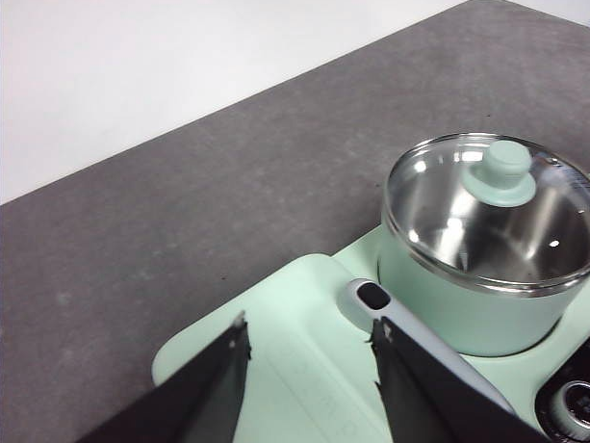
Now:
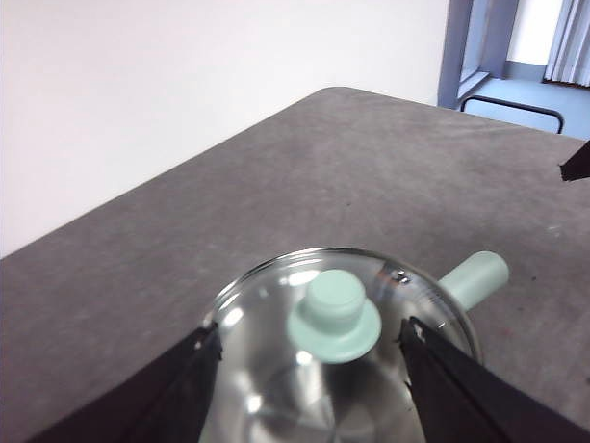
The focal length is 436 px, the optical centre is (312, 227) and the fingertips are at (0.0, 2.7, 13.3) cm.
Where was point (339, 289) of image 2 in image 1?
[512, 153]
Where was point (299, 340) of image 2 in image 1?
[471, 188]
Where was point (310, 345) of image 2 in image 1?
[479, 191]
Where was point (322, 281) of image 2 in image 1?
[499, 146]
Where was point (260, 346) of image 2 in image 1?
[427, 203]
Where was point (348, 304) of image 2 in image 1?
[518, 164]
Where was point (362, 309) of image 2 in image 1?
[524, 174]
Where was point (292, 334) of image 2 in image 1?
[464, 185]
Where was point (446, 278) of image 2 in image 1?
out of view
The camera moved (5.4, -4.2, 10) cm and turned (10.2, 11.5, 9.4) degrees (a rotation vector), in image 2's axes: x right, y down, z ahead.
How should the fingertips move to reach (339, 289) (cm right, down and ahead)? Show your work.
In image 1: (512, 153)
Lens distortion: small
Corrected for the turn = (512, 153) rotated by (-10.2, -11.5, -9.4) degrees = (404, 211)
Disparity in y = 211 - 289 = -78 px
Pixels from centre = 211 - 227 = -16 px
Depth = (focal length * move down - pixels from centre * move ahead) / disparity = (436 * (-4.2) - (-16) * 10) / (-78) = (-1831.2 - (-160)) / (-78) = -1671.2 / (-78) = 21.4 cm
Right of the camera = (x - centre x) * depth / focal length = (339 - 312) * 21.4 / 436 = 1.3 cm
Down from the camera = (y - centre y) * depth / focal length = (289 - 227) * 21.4 / 436 = 3.0 cm
From the fingertips = (right, down, depth) - fingertips = (1.3, 3.0, 21.4) - (0.0, 2.7, 13.3) = (1.3, 0.3, 8.1) cm
Between the fingers? no
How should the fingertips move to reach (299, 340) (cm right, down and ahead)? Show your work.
In image 1: (471, 188)
Lens distortion: small
Corrected for the turn = (471, 188) rotated by (-10.2, -11.5, -9.4) degrees = (375, 249)
Disparity in y = 249 - 340 = -91 px
Pixels from centre = 249 - 227 = 22 px
Depth = (focal length * move down - pixels from centre * move ahead) / disparity = (436 * (-4.2) - 22 * 10) / (-91) = (-1831.2 - 220) / (-91) = -2051.2 / (-91) = 22.5 cm
Right of the camera = (x - centre x) * depth / focal length = (299 - 312) * 22.5 / 436 = -0.7 cm
Down from the camera = (y - centre y) * depth / focal length = (340 - 227) * 22.5 / 436 = 5.8 cm
From the fingertips = (right, down, depth) - fingertips = (-0.7, 5.8, 22.5) - (0.0, 2.7, 13.3) = (-0.7, 3.1, 9.2) cm
Between the fingers? no
